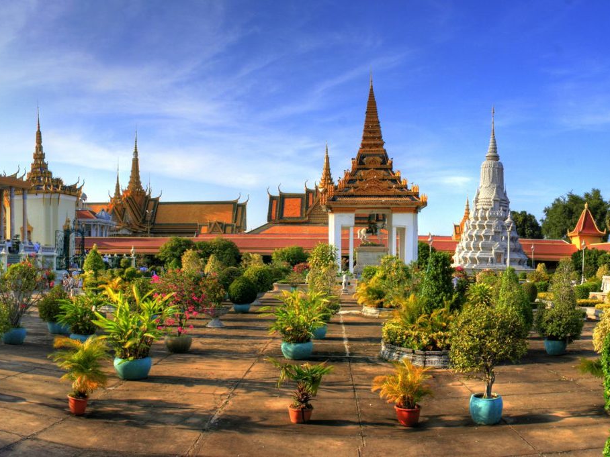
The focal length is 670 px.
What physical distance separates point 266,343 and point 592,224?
38.9 metres

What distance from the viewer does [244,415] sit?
7539 mm

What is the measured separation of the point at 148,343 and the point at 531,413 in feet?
16.5

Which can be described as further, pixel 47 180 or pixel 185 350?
pixel 47 180

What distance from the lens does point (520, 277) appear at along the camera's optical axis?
3222 cm

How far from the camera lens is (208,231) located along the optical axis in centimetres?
5368

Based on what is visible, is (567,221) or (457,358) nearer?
(457,358)

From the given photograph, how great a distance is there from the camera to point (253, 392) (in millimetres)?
8711

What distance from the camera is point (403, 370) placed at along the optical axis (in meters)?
7.51

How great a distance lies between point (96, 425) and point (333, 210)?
95.5 feet

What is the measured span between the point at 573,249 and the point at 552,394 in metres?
37.8

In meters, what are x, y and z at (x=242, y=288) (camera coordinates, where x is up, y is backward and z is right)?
(-1.70, -18.87, -1.78)

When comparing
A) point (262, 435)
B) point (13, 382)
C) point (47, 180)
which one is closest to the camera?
point (262, 435)

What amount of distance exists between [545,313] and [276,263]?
865 inches

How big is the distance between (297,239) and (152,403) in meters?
35.4

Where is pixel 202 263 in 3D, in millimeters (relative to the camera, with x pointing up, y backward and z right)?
(-1572, -29659, -4615)

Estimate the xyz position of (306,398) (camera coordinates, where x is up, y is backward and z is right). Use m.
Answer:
(-1.87, -7.40, 0.00)

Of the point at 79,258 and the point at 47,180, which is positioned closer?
the point at 79,258

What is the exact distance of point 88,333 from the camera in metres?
11.7

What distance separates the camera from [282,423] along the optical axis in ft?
24.0

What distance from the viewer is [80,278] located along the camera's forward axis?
975 inches

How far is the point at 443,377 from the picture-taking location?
10.2 metres

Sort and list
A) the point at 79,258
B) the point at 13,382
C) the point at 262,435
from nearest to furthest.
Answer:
1. the point at 262,435
2. the point at 13,382
3. the point at 79,258
